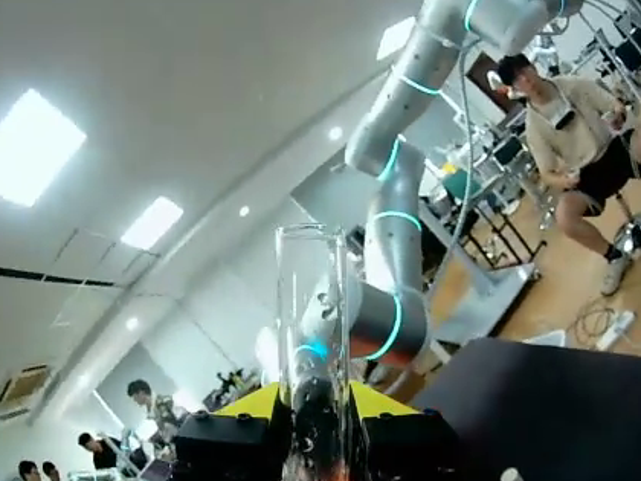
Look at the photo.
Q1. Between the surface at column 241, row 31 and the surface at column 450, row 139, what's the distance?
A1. approx. 4.65 m

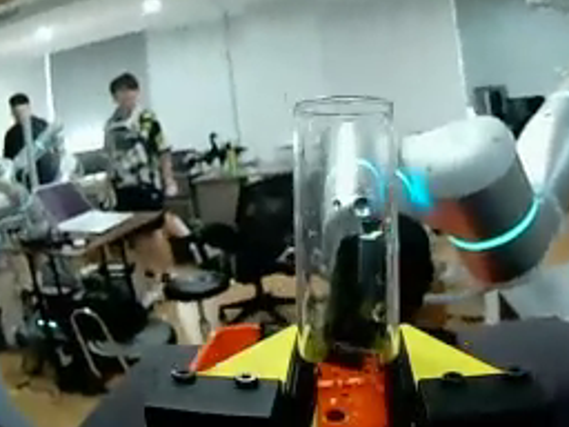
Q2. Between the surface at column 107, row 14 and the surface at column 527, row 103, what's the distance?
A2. approx. 4.52 m

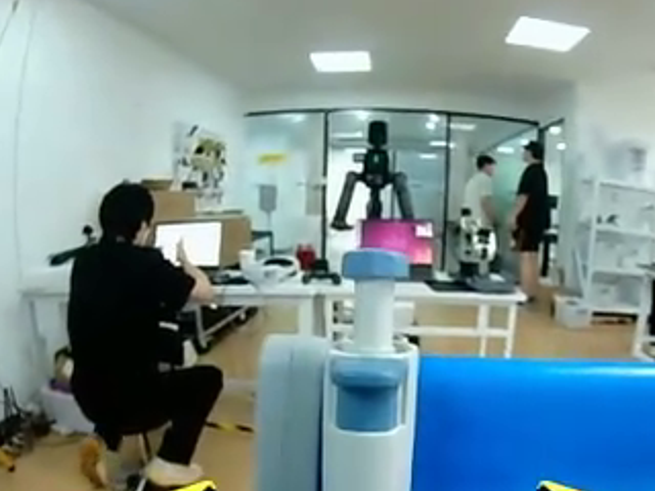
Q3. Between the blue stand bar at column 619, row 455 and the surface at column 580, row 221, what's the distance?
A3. approx. 4.62 m

